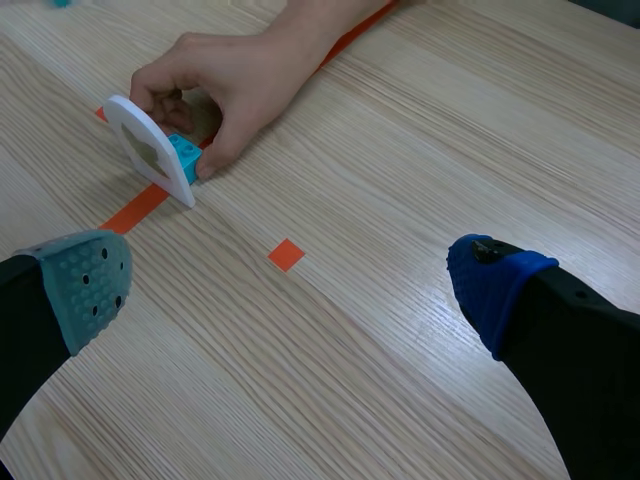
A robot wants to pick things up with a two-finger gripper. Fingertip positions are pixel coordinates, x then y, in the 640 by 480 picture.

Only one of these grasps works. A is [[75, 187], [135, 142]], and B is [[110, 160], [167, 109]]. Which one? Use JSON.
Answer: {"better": "B", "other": "finger_hits_object"}

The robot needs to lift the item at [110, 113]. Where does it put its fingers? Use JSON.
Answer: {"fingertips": [[120, 167], [174, 112]]}

